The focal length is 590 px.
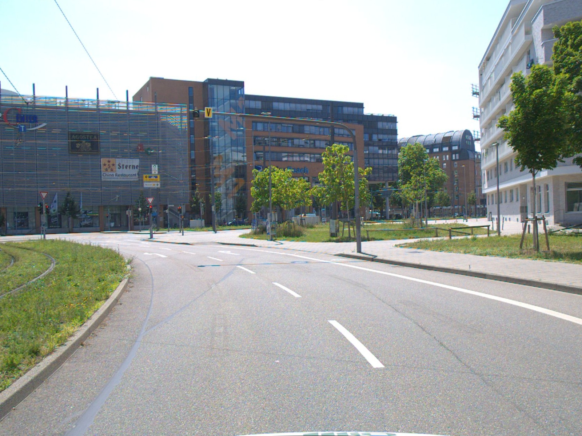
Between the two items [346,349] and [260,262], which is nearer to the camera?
[346,349]

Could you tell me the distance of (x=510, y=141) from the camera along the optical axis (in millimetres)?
19517

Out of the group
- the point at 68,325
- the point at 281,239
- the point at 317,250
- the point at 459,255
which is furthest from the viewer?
the point at 281,239

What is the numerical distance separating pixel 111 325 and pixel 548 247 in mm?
17793

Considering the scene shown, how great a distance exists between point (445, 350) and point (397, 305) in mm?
3939

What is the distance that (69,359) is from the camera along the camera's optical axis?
656 centimetres

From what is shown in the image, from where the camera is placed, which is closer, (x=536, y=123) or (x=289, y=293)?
(x=289, y=293)

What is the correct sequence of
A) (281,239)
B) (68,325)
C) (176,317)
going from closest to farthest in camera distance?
(68,325) < (176,317) < (281,239)

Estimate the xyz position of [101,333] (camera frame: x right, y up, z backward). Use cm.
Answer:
(-268, -156, -847)

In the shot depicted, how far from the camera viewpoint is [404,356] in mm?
6560

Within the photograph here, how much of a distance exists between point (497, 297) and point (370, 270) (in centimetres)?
760

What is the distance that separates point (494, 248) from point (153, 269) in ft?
42.2

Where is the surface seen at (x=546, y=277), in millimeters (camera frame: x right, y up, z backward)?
(5916, -1317, -13373)

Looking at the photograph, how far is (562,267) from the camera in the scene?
591 inches

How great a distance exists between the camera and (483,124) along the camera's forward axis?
76.6 m

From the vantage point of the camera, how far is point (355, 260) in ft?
77.0

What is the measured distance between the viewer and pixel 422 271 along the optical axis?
17.9 m

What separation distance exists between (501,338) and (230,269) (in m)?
13.2

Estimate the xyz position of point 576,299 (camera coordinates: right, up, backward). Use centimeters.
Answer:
(542, -148, -1094)

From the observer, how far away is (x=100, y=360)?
22.2 ft

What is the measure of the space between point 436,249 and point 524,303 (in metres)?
13.7

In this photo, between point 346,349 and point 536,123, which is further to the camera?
point 536,123

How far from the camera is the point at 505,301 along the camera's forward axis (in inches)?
420
